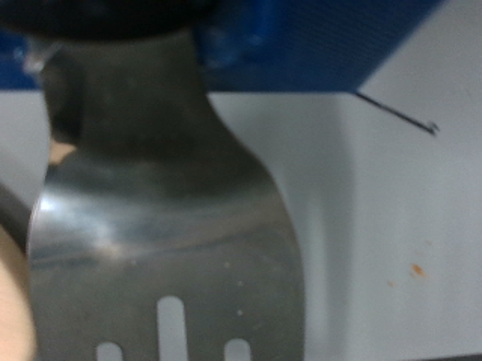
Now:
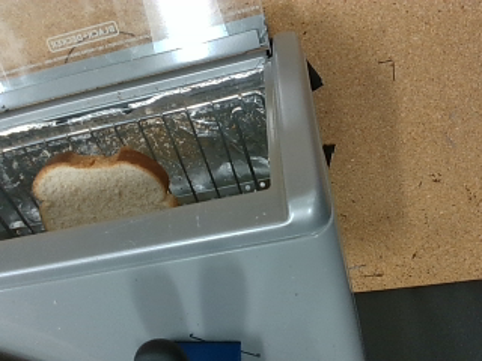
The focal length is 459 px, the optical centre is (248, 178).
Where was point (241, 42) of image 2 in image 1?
out of view
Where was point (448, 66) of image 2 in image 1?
out of view
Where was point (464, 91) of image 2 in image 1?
out of view
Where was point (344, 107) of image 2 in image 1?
out of view
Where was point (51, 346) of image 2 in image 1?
out of view
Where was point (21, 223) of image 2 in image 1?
out of view
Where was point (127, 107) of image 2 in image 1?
out of view
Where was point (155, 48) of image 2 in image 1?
out of view
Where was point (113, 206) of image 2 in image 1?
out of view
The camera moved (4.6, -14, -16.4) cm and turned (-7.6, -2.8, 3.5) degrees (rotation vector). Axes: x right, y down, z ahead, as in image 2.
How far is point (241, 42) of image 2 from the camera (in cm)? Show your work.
Match in image 1: out of view, so can't triangulate
Estimated depth ≈ 34.9 cm
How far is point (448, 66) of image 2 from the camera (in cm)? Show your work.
Match in image 1: out of view, so can't triangulate
Estimated depth ≈ 42.3 cm
